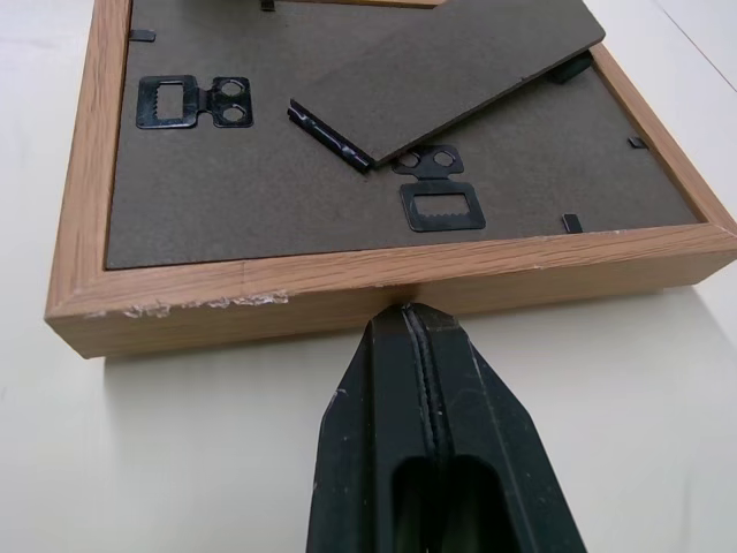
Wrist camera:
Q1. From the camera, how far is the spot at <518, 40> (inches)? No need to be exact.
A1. 6 in

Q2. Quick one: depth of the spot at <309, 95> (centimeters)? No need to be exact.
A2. 12 cm

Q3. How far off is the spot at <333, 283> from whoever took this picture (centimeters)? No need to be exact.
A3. 9 cm

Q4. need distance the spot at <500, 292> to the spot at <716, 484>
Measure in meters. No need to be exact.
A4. 0.08 m

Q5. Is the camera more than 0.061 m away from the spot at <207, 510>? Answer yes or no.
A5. yes

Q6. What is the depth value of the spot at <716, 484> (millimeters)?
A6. 117 mm

